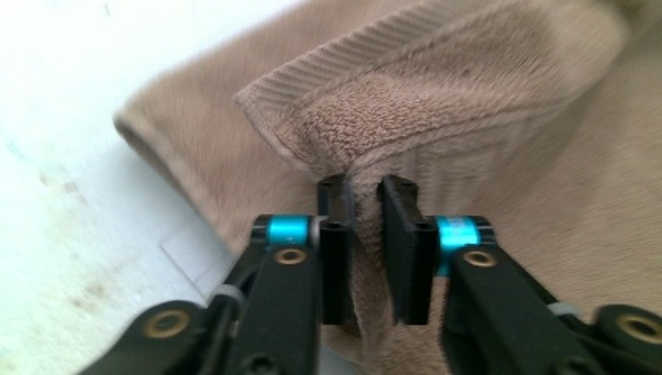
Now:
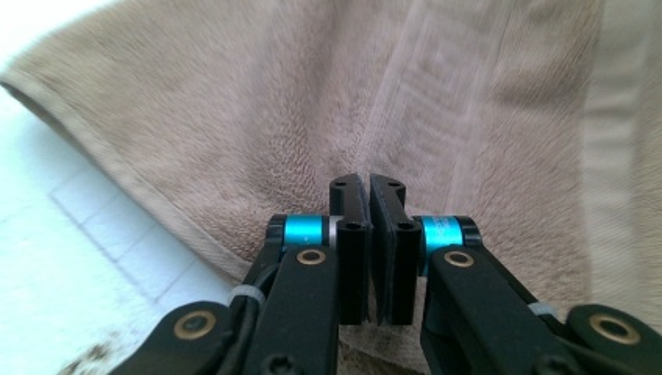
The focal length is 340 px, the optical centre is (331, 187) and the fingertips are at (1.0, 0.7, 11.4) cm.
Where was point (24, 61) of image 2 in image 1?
[137, 103]
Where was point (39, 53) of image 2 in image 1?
[150, 95]
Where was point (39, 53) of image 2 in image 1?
[150, 95]
